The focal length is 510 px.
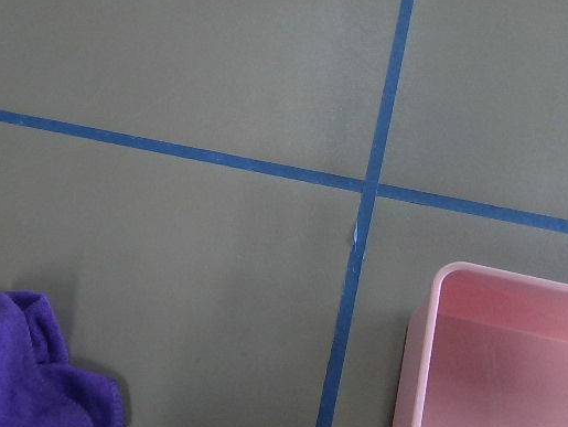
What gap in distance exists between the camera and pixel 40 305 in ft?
1.136

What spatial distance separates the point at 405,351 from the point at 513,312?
70mm

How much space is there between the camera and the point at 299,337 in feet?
1.156

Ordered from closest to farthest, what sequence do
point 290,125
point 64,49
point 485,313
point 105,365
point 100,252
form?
point 485,313 < point 105,365 < point 100,252 < point 290,125 < point 64,49

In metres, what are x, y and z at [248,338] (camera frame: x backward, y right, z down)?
(-0.353, -0.025, 0.087)

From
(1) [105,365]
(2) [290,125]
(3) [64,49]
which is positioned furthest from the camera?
(3) [64,49]

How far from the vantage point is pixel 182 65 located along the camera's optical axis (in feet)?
1.382

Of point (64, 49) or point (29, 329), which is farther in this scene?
point (64, 49)

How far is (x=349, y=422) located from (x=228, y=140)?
0.726 feet

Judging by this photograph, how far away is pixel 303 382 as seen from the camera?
0.343 m

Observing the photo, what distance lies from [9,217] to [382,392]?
0.303m

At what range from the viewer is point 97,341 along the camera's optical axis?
356 mm

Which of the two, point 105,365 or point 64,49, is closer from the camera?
point 105,365

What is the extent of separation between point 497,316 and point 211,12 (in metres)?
0.327

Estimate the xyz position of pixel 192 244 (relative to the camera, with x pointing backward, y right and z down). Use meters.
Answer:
(-0.375, -0.068, 0.023)

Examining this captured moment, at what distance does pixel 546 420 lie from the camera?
329 mm

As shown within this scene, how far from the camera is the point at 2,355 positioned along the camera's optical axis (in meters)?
0.284

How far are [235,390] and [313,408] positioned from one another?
0.054 meters

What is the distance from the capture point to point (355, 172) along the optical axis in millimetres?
387

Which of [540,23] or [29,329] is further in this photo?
[540,23]

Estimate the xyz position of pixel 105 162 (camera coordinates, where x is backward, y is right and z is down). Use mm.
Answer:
(-397, -141, -40)

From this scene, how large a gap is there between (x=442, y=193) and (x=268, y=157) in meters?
0.133

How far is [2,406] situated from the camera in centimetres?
28.0
